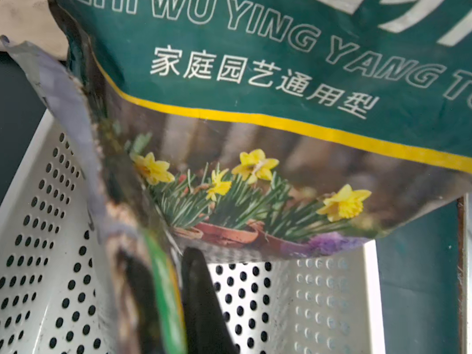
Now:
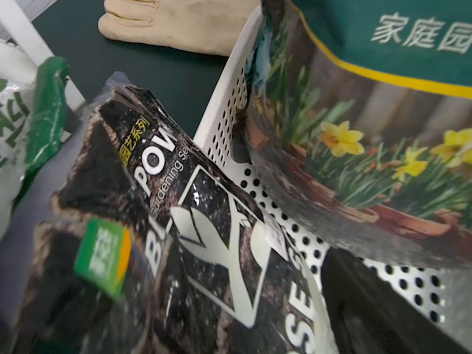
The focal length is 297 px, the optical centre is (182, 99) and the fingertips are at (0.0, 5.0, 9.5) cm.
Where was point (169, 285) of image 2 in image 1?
out of view
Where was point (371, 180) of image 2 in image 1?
[189, 203]
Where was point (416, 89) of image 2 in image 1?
[205, 119]
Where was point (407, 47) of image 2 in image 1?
[188, 79]
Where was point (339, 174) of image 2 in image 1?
[160, 200]
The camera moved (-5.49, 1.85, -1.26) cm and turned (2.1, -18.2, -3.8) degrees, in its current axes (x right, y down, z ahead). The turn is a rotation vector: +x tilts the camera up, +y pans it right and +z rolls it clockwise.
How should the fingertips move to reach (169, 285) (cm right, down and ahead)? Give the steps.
Same point in image 1: out of view, so can't triangulate
Estimated depth ~ 9.2 cm
Right of the camera ~ -0.4 cm
Down from the camera ~ 5.4 cm
From the fingertips = (right, down, depth) - fingertips = (-0.4, 5.4, 9.2) - (0.0, 5.0, 9.5) = (-0.4, 0.4, -0.3) cm
Would the fingertips close on that exact spot? yes
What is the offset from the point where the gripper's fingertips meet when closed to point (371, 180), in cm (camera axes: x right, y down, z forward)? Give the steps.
Same point in image 1: (189, 203)
Lens distortion: small
With the camera's turn undone = (189, 203) rotated by (-2.1, 18.2, 3.8) degrees = (280, 225)
Parallax in x = 280 - 371 = -91 px
Pixels from centre = 280 - 182 = 98 px
Depth = (focal length * move right - pixels from centre * move ahead) / parallax = (297 * (-5.49) - 98 * (-1.26)) / (-91) = (-1630.53 - (-123.48)) / (-91) = -1507.05 / (-91) = 16.6 cm
Right of the camera ~ 10.6 cm
Down from the camera ~ 4.3 cm
From the fingertips = (right, down, depth) - fingertips = (10.6, 4.3, 16.6) - (0.0, 5.0, 9.5) = (10.6, -0.7, 7.1) cm
Would the fingertips close on that exact spot? no
